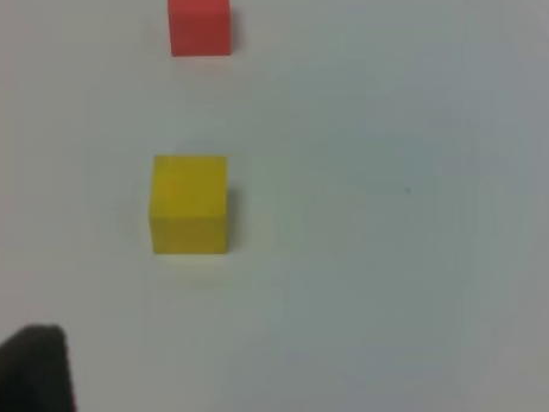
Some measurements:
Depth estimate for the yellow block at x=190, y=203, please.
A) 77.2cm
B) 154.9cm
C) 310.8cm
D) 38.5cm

D) 38.5cm

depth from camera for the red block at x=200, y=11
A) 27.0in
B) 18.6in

B) 18.6in

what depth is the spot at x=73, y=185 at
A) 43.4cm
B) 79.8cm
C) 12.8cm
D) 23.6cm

A) 43.4cm

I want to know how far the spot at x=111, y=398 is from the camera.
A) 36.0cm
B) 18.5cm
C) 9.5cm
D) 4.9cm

A) 36.0cm

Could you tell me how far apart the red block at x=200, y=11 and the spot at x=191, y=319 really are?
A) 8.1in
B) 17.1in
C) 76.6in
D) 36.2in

A) 8.1in

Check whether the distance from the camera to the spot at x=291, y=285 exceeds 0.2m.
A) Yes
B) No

A) Yes

